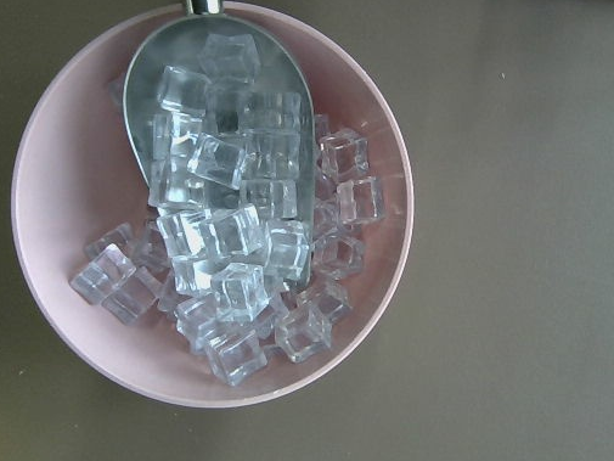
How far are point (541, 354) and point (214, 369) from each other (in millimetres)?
209

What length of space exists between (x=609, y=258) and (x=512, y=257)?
6.2cm

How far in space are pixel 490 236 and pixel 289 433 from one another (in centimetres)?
18.5

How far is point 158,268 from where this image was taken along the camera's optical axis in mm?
324

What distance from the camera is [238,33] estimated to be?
266 mm

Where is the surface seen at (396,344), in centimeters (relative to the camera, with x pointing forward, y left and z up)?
(36.7, -5.9, -7.5)

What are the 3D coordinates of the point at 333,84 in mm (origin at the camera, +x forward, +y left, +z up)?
(299, -14, 78)

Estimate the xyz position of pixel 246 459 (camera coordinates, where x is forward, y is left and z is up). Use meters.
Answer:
(0.376, 0.040, -0.152)

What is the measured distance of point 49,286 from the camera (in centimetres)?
29.3

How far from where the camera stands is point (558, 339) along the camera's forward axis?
0.359 metres

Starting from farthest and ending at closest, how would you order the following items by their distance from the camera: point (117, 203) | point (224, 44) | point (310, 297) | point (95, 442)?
point (95, 442) > point (117, 203) > point (310, 297) > point (224, 44)

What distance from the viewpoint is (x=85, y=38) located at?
0.380 metres

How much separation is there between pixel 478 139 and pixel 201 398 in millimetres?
231

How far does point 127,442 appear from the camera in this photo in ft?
1.254

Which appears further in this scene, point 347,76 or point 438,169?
point 438,169

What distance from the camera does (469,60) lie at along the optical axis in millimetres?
360

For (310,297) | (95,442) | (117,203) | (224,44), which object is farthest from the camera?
(95,442)

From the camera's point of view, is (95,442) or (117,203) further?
(95,442)

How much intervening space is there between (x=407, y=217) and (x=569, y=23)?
0.635ft

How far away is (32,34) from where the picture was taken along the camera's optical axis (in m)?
0.383

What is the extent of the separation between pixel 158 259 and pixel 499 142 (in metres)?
0.224

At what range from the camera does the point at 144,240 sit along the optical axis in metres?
0.326

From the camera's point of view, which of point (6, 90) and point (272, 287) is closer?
point (272, 287)
